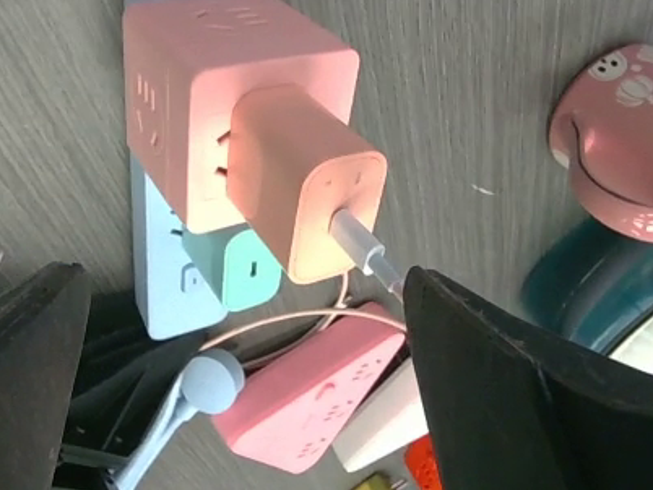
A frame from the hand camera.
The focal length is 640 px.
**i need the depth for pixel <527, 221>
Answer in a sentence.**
It's about 18.4 in away.

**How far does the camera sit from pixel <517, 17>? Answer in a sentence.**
I'd say 13.2 in.

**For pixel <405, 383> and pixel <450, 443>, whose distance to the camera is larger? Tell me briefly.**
Pixel <405, 383>, by depth.

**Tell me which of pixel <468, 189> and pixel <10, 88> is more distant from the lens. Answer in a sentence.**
Pixel <468, 189> is further away.

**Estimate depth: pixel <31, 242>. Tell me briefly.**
Somewhere near 11.3 in.

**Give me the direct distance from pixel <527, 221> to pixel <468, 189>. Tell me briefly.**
3.1 in or so.

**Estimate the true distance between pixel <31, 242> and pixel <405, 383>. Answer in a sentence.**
My estimate is 11.7 in.

